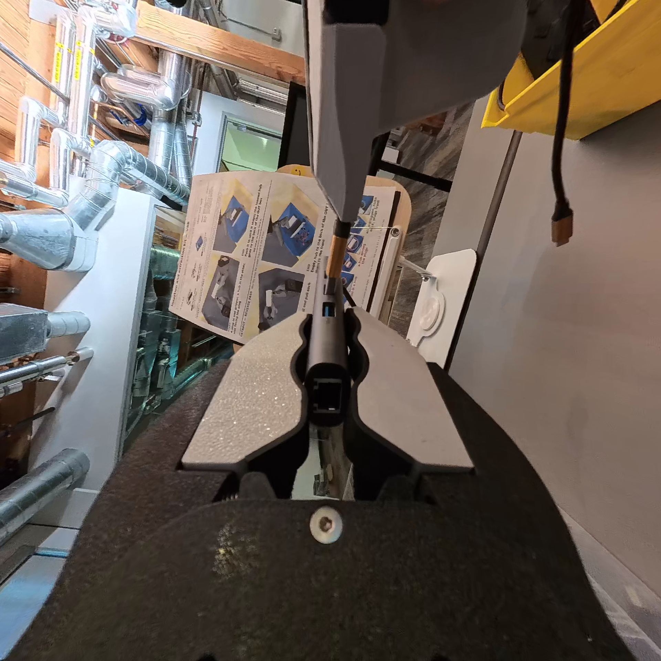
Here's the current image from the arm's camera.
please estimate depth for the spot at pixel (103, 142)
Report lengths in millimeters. 2190
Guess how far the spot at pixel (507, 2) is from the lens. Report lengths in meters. 0.071
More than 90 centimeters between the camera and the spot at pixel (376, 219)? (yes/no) no
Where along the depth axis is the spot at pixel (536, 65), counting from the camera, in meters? 0.264
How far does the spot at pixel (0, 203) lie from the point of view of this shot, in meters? 2.205
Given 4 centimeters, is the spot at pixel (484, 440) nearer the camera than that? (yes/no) no
